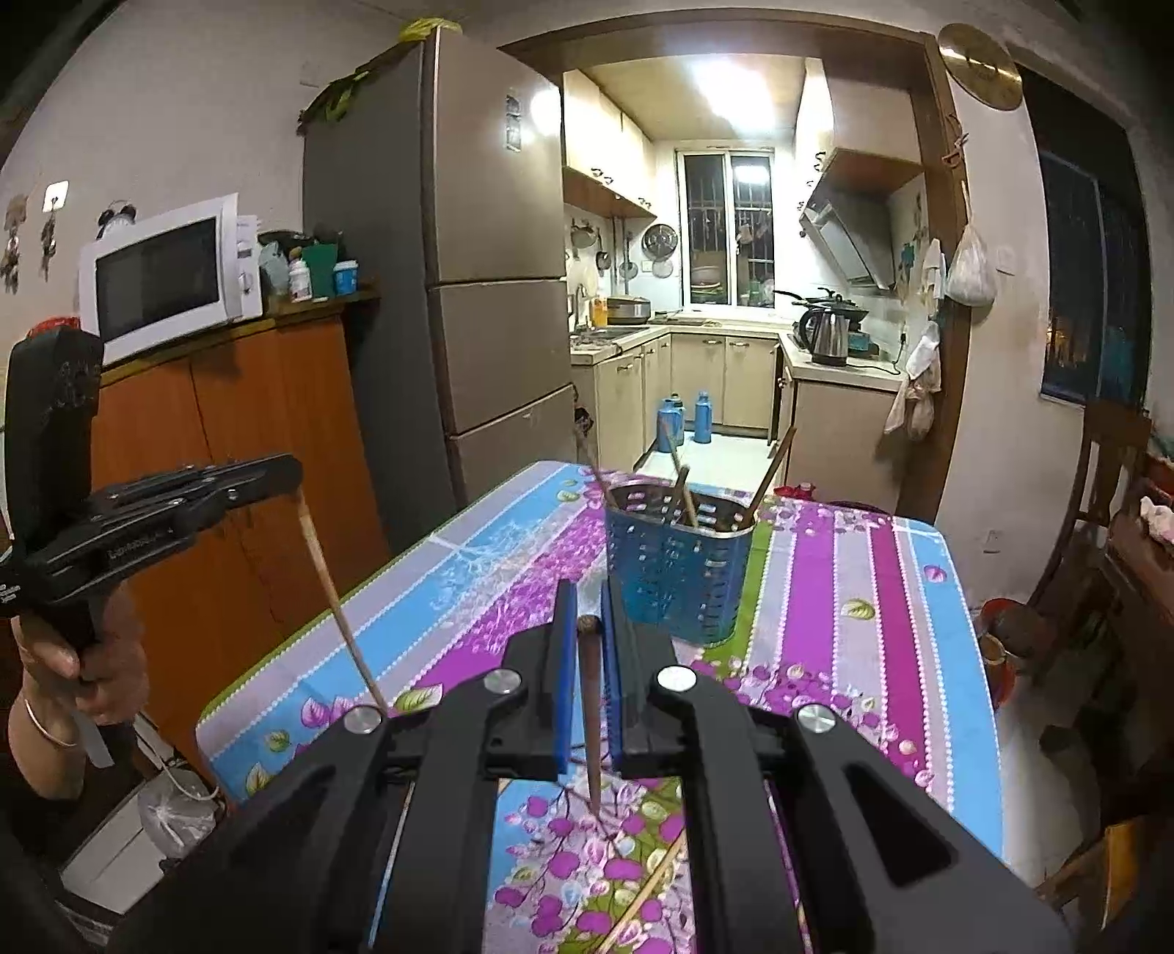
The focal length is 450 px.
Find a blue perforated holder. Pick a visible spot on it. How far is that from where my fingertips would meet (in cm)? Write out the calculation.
Where the fingertips would meet: at (593, 609), depth ≈ 12.9 cm
Blue perforated holder: at (679, 574), depth ≈ 41.8 cm
Forward = object depth - fingertip depth = 41.8 - 12.9 = 28.9 cm
Right of the fingertips ≈ 8.4 cm
Down from the fingertips ≈ 4.9 cm
Distance = √(forward² + right² + down²) = √(28.9² + 8.4² + 4.9²) = 30.5 cm
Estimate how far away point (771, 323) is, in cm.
295.7
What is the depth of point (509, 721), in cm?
7.2
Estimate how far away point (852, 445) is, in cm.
154.7
